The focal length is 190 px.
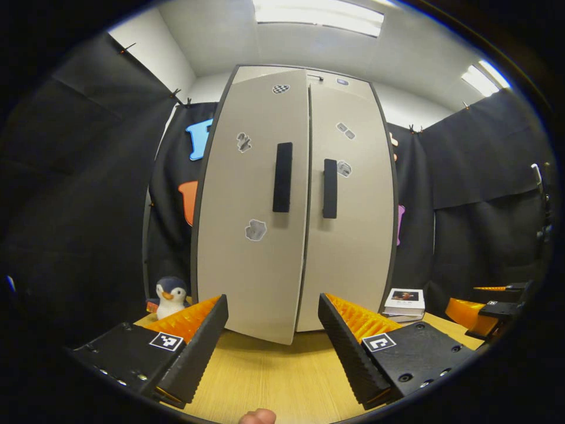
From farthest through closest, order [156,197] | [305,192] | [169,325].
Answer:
[156,197] → [305,192] → [169,325]

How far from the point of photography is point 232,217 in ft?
1.206

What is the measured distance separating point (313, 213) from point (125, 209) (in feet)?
2.849

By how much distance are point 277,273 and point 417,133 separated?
149.0cm

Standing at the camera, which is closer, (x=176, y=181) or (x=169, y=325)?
(x=169, y=325)

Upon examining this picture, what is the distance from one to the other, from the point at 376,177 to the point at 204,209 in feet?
1.355

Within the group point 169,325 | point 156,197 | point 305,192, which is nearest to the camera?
point 169,325

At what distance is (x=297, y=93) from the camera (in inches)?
14.21

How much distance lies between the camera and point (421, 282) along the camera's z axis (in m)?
0.941

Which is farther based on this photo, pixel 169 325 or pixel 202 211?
pixel 202 211

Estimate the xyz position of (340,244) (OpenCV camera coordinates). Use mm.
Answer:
(121, 75, 372)

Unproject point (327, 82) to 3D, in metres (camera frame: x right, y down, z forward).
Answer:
(0.154, -0.498, 0.482)

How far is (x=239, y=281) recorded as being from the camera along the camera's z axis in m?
0.351

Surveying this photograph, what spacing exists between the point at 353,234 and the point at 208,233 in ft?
1.029

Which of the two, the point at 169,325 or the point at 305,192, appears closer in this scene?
the point at 169,325

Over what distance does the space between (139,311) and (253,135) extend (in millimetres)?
1182

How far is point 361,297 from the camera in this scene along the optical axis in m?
0.377

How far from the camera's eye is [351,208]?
0.385 metres

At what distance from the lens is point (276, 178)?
344mm

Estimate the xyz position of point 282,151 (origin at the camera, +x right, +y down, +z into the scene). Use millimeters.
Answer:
(1, -134, 347)

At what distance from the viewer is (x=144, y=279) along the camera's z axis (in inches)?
32.34

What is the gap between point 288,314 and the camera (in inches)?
12.57

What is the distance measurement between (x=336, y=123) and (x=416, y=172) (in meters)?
1.005
